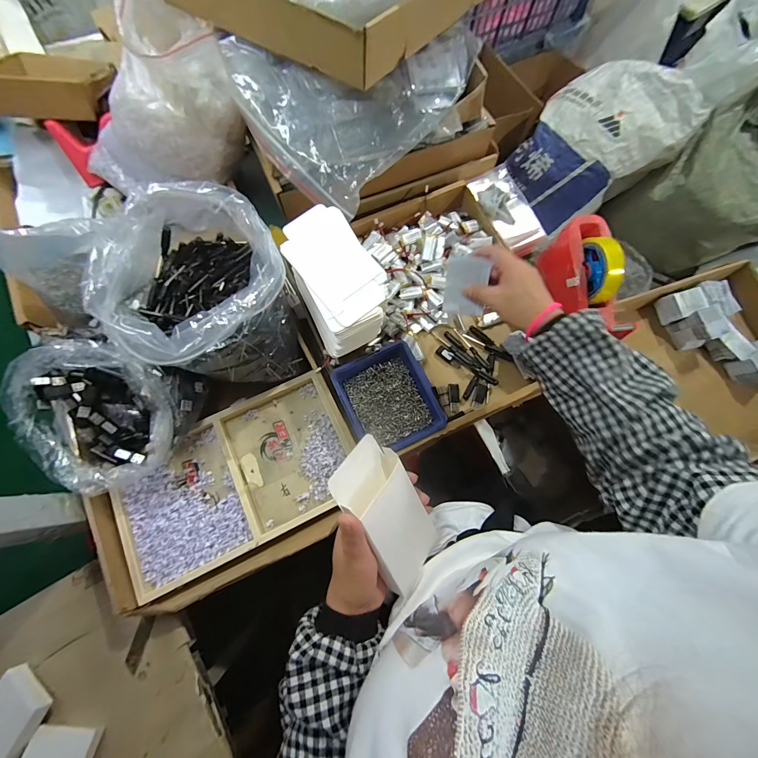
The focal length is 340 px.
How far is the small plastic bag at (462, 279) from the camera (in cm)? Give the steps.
Opposite edges: (469, 252), (468, 316)
Actual span ~ 8.2 cm
Apparent span = sqrt((469 - 468)**2 + (316 - 252)**2) = 64 px
Distance = focal length * actual span / apparent span = 340 * 8.2 / 64 = 43.6 cm
